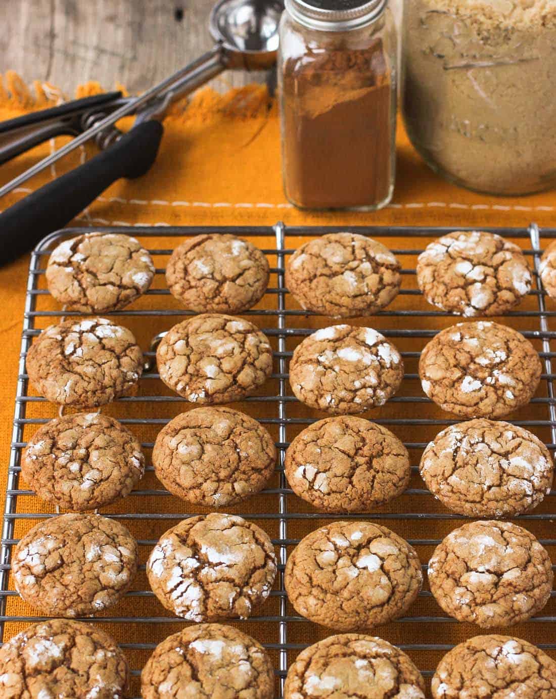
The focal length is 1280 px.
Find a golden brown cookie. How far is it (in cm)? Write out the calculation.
Pixel: (353, 576)
Edges: (284, 578), (422, 573)
Size in pixels = sqrt((422 - 284)**2 + (578 - 573)**2) = 138 px
True size ~ 5.1 cm
Distance = focal length * true size / size in pixels = 1280 * 5.1 / 138 = 47.3 cm
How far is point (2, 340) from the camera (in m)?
0.59
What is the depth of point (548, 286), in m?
0.56
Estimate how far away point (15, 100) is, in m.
0.68
